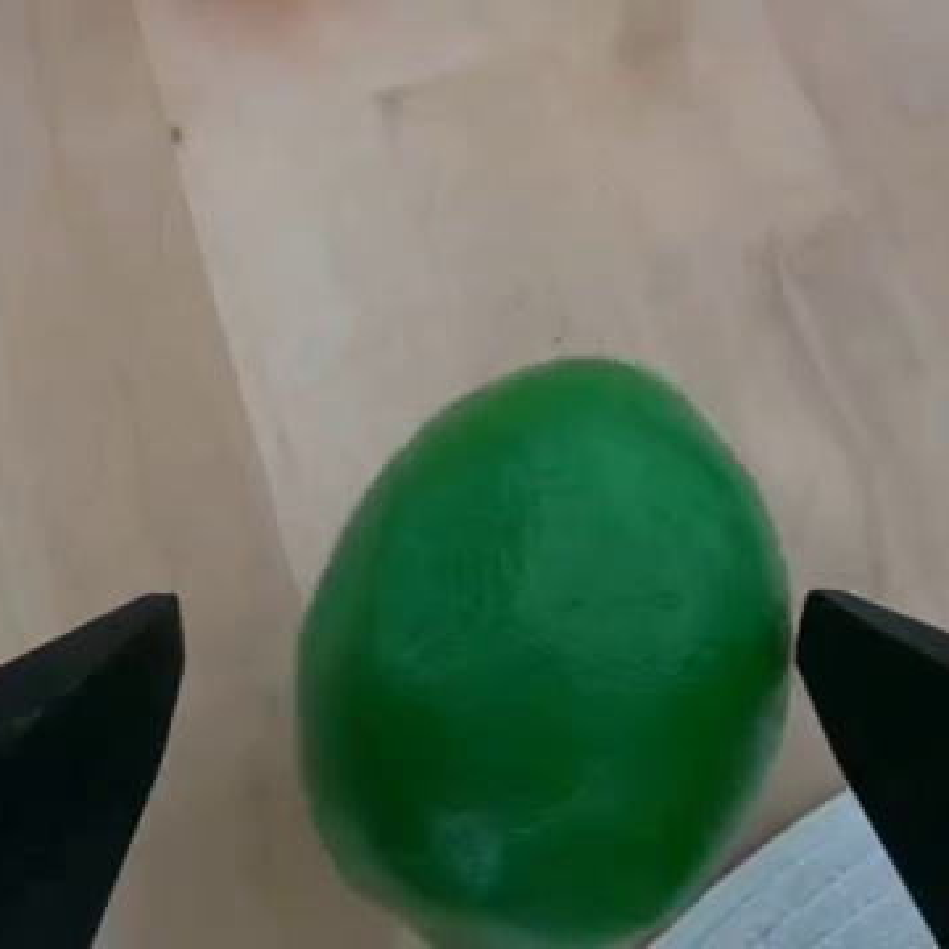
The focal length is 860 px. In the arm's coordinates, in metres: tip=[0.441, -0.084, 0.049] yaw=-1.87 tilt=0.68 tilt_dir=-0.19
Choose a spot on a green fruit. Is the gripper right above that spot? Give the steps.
Green fruit: pixel (546, 644)
Where the gripper would land: (489, 624)
Offset right in the image ≈ 0.007 m
Offset up in the image ≈ -0.003 m
Image right, in the arm's axes = (cos(yaw), sin(yaw)) = (cos(-1.87), sin(-1.87)) = (-0.295, -0.956)
Image up, in the arm's axes = (-sin(yaw), cos(yaw)) = (0.956, -0.295)
Move = offset right × image right + offset up × image up = 0.007 × (-0.295, -0.956) + (-0.003) × (0.956, -0.295) = (-0.005, -0.006) m
Goal = tip + move = (0.441, -0.084) + (-0.005, -0.006) = (0.436, -0.090) m
Length of the move = √((-0.005)² + (-0.006)²) = 0.008 m
Lined up (within 0.02 m)? 0.008 < 0.02, so yes
